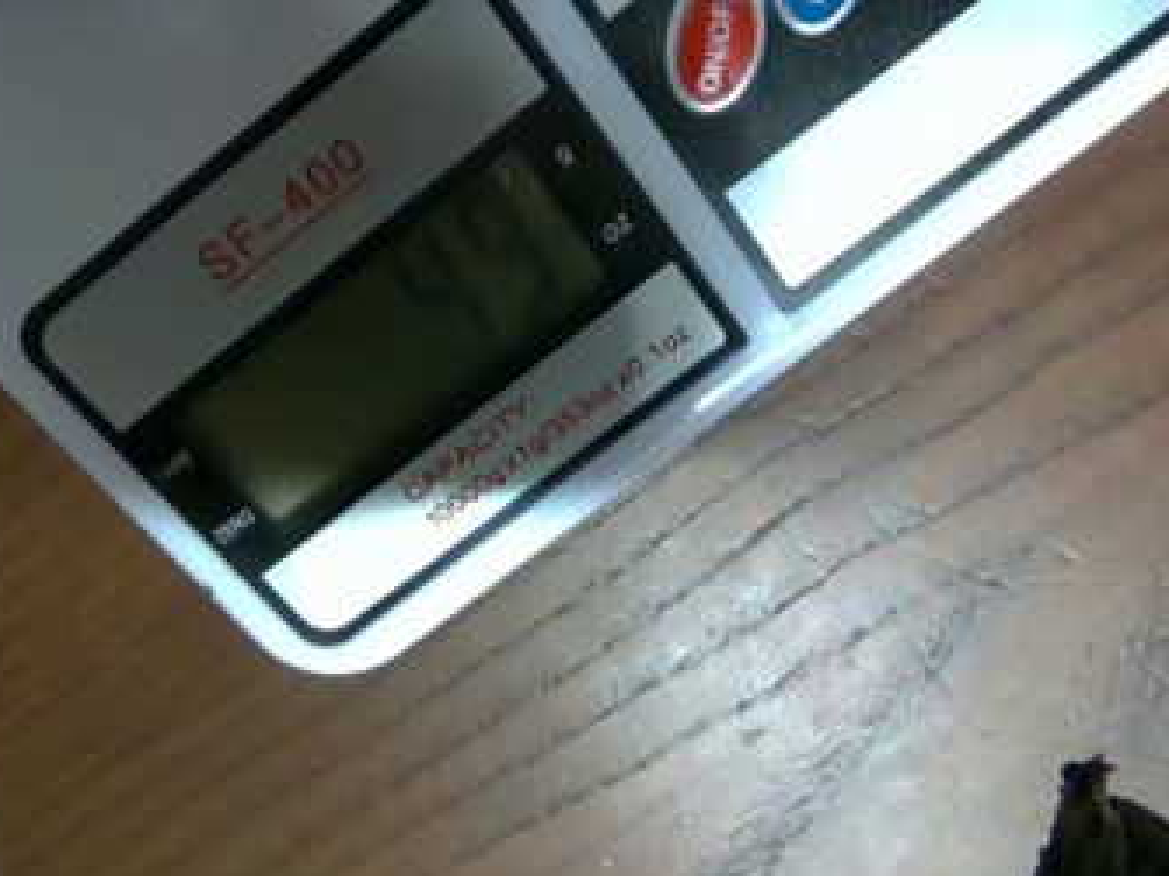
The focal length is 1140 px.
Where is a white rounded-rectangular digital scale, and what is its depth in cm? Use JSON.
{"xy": [385, 183], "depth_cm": 13.0}
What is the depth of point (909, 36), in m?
0.130
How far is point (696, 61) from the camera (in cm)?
12.9
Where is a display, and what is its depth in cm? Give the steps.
Location: (417, 333)
Edges: (227, 471), (565, 217)
Span in pixels = sqrt((565 - 227)^2 + (471 - 217)^2) = 423 px
Actual span: about 5.1 cm
Depth = focal length * actual span / span in pixels = 1140 * 5.1 / 423 = 13.7 cm
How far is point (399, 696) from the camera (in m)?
0.169
